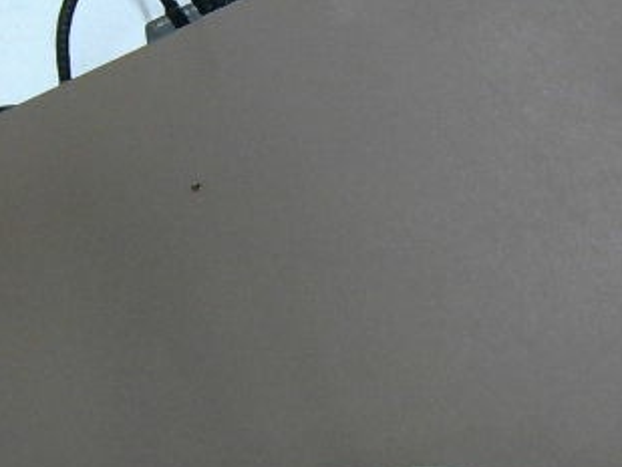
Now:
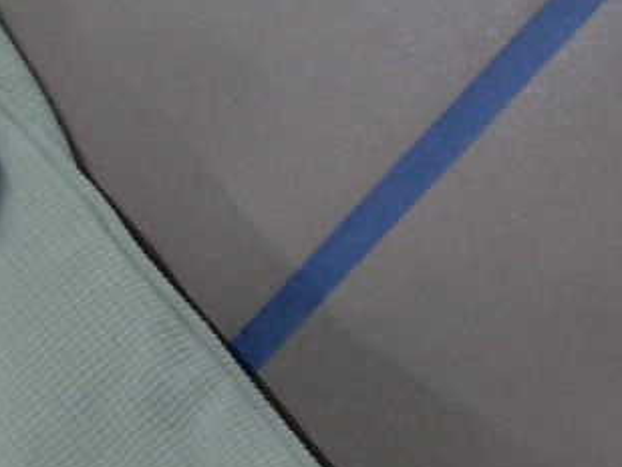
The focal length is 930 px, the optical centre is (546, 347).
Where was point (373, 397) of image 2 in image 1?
out of view
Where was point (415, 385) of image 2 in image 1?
out of view
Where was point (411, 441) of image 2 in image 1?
out of view
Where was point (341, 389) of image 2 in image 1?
out of view
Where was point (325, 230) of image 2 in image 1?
out of view
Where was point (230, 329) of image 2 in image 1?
out of view
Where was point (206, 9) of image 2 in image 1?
out of view
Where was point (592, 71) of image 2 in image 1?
out of view
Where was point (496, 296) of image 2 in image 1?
out of view
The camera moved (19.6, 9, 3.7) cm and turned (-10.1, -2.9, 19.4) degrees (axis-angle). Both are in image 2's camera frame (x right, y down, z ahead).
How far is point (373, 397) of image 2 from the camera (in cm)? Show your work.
In image 1: out of view, so can't triangulate
Depth ≈ 20.3 cm
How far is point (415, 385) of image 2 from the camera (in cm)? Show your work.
In image 1: out of view, so can't triangulate
Depth ≈ 20.1 cm
